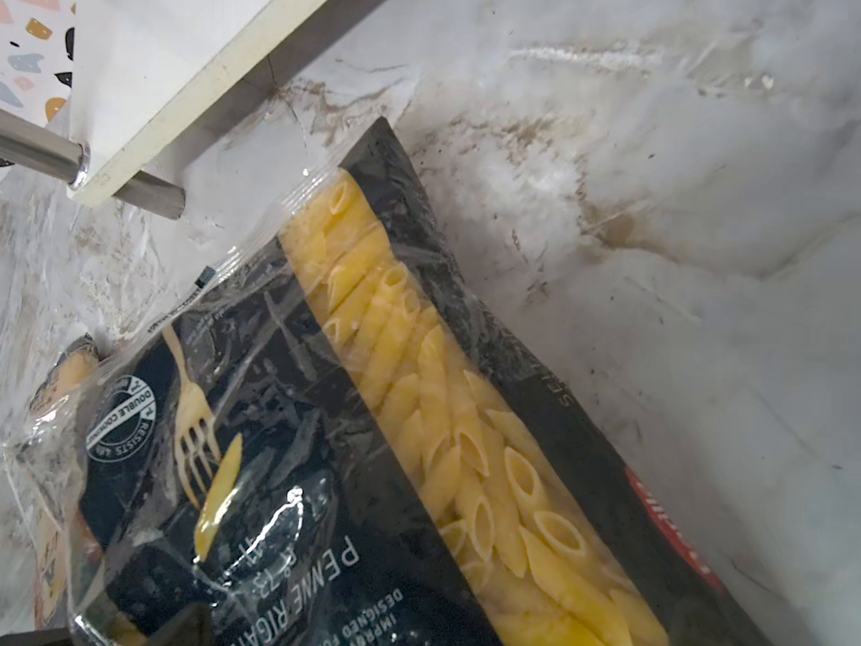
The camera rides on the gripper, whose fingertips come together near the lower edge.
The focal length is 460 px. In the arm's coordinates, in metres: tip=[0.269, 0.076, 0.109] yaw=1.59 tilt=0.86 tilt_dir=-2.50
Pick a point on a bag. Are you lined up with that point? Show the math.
Bag: pixel (336, 466)
Spot straight below the gripper: (498, 594)
Gap right in the image ≈ -0.048 m
Gap up in the image ≈ 0.029 m
Image right, in the arm's axes = (cos(yaw), sin(yaw)) = (cos(1.59), sin(1.59)) = (-0.019, 1.000)
Image up, in the arm's axes = (-sin(yaw), cos(yaw)) = (-1.000, -0.019)
Move = gap right × image right + gap up × image up = -0.048 × (-0.019, 1.000) + 0.029 × (-1.000, -0.019) = (-0.028, -0.049) m
Target = tip + move = (0.269, 0.076) + (-0.028, -0.049) = (0.241, 0.027) m
Length of the move = √((-0.028)² + (-0.049)²) = 0.056 m
Lined up (within 0.02 m)? 0.056 ≥ 0.02, so no
